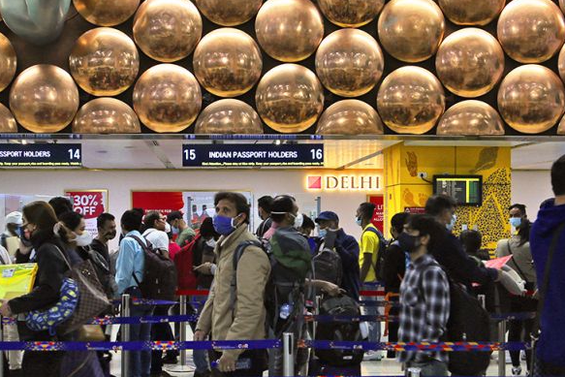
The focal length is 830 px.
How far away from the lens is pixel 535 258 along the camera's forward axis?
411 centimetres

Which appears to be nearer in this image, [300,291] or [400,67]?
[300,291]

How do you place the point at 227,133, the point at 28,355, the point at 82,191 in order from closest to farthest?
1. the point at 28,355
2. the point at 227,133
3. the point at 82,191

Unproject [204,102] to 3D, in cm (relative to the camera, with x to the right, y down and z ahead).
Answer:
(-89, -98, 942)

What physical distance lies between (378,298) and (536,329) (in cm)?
272

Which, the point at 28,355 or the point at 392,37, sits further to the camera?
the point at 392,37

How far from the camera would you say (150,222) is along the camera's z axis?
347 inches

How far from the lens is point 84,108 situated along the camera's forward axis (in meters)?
9.15

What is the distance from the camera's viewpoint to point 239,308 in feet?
16.0

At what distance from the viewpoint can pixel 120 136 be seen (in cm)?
914

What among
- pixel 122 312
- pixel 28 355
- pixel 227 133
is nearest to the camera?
pixel 28 355

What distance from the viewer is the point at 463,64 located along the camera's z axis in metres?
9.42

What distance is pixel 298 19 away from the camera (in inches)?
364

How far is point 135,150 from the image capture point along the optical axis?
11515 millimetres

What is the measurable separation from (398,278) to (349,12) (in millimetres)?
3402

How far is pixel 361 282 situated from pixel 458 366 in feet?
15.4

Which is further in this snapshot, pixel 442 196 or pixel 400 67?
pixel 400 67

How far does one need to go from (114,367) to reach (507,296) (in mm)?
4525

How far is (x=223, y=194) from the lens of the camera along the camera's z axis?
5.36 m

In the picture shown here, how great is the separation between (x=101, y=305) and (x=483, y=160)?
660cm

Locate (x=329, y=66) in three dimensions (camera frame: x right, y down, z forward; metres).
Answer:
(0.52, -1.34, 9.28)

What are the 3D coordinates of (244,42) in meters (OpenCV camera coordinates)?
(-0.43, -1.63, 9.30)

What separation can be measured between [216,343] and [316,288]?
205 centimetres
